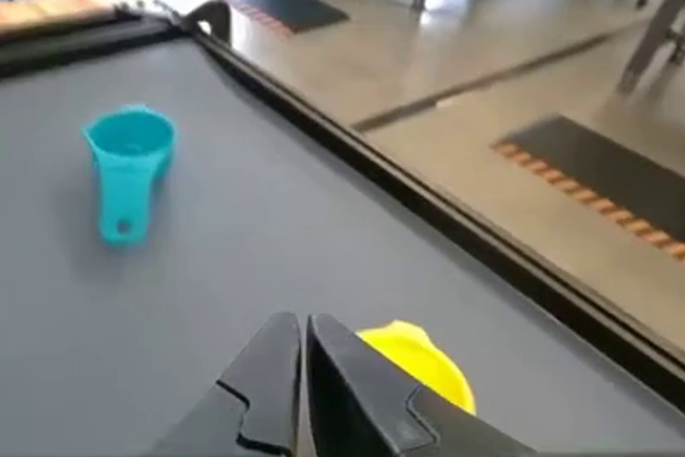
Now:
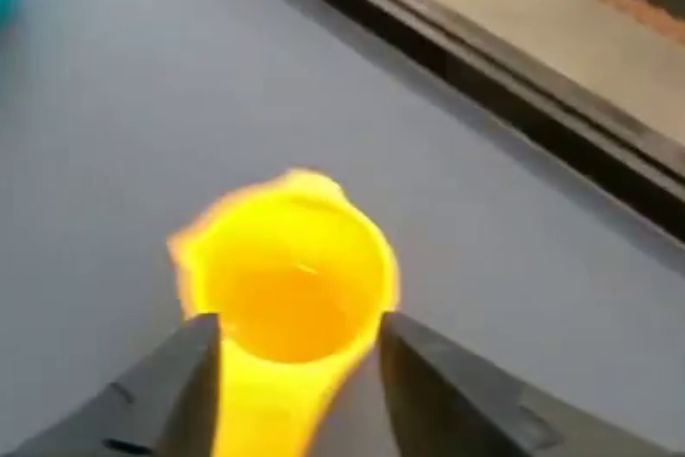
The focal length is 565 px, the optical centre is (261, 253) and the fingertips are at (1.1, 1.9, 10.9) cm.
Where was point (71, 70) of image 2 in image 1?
[212, 224]
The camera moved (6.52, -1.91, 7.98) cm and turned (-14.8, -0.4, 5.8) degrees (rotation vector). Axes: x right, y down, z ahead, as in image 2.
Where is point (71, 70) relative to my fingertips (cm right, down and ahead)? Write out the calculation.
Same point in image 1: (212, 224)
Lens distortion: small
Corrected for the turn = (212, 224) rotated by (14.8, 0.4, -5.8) degrees = (203, 78)
Disparity in x = 203 - 71 = 132 px
Pixels from centre = 203 - 261 = -58 px
Depth = (focal length · move right - pixels from centre · move ahead) / disparity = (565 · 6.52 - (-58) · 7.98) / 132 = (3683.8 - (-462.84)) / 132 = 4146.64 / 132 = 31.4 cm
Right of the camera = (x - centre x) · depth / focal length = (71 - 261) · 31.4 / 565 = -10.6 cm
Down from the camera = (y - centre y) · depth / focal length = (70 - 253) · 31.4 / 565 = -10.2 cm
From the fingertips = (right, down, depth) - fingertips = (-10.6, -10.2, 31.4) - (1.1, 1.9, 10.9) = (-11.7, -12.1, 20.5) cm
Would the fingertips close on that exact spot? no
